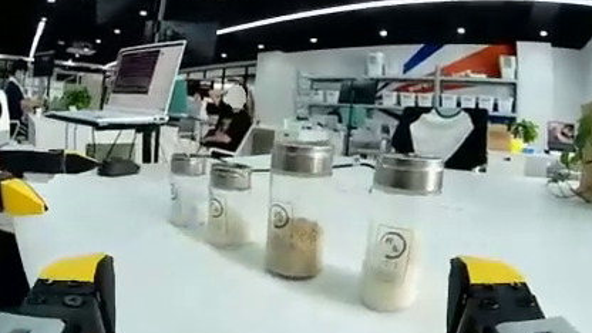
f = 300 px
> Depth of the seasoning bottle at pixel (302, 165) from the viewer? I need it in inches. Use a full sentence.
Relative to the camera, the seasoning bottle at pixel (302, 165) sits at a depth of 9.3 in.
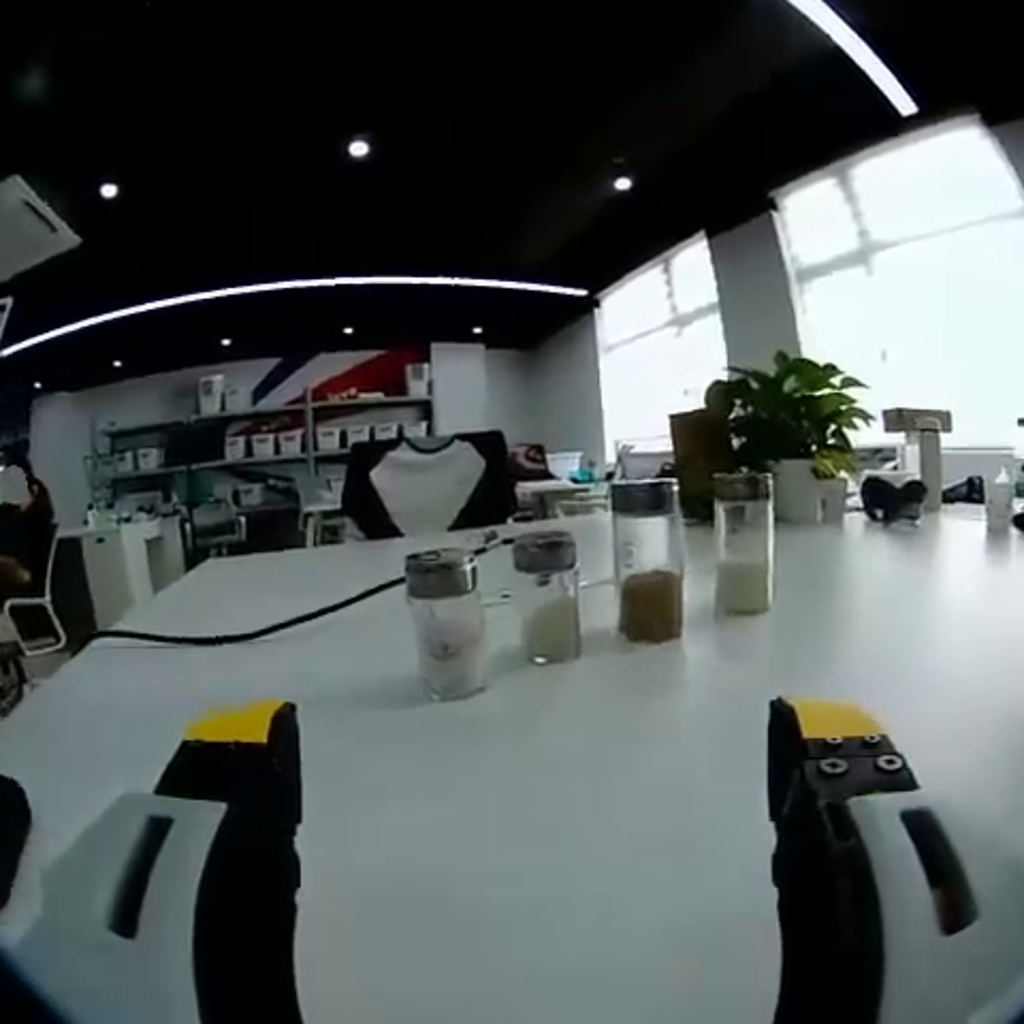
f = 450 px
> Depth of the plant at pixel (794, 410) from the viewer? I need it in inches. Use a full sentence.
Relative to the camera, the plant at pixel (794, 410) sits at a depth of 31.7 in.
